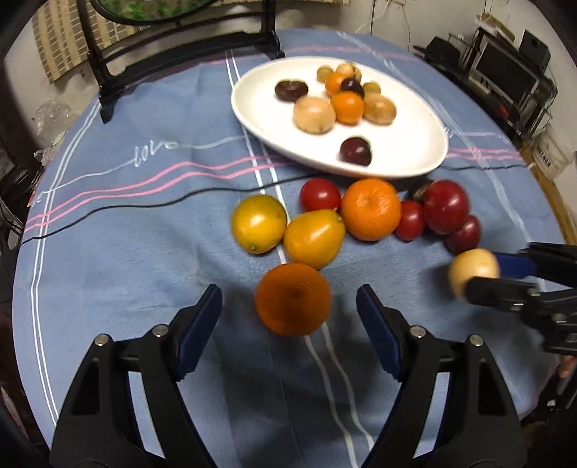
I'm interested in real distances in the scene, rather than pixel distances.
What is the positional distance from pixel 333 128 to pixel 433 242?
0.501ft

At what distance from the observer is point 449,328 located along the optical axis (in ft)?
0.421

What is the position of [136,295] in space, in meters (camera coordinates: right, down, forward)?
(-0.116, 0.052, 0.134)

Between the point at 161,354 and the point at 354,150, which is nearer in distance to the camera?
the point at 161,354

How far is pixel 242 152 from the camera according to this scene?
0.662 ft

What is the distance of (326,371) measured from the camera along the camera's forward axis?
11.8 centimetres

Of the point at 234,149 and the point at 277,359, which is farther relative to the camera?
the point at 234,149

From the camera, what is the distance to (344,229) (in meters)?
0.140

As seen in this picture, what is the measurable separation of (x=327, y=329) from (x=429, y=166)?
16.0 centimetres

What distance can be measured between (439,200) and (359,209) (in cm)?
6.1

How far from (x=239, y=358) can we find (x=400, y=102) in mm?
349

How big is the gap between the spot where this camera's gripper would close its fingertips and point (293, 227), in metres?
0.037

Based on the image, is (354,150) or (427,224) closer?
(427,224)

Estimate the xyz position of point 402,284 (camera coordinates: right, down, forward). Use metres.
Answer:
(0.088, 0.043, 0.150)

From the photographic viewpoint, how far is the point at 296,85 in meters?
0.224

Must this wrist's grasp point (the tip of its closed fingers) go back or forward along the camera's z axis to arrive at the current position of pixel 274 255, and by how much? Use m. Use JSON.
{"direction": "forward", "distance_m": 0.027}

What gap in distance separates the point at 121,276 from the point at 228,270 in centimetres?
9.5

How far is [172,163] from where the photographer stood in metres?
0.187

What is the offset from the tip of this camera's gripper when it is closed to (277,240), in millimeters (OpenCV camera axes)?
(-7, -27, 12)

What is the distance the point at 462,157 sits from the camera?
218mm

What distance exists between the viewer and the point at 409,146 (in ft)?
0.700

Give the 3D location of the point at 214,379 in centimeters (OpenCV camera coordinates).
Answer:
(-4.8, 9.8, 11.3)

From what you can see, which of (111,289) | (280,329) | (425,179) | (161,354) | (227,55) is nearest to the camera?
(161,354)

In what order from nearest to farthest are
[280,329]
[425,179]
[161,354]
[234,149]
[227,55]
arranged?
[161,354], [280,329], [425,179], [234,149], [227,55]

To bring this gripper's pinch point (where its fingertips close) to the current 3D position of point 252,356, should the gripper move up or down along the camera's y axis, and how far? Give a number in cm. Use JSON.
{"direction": "down", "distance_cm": 4.7}

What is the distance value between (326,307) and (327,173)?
117 mm

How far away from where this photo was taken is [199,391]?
0.354 ft
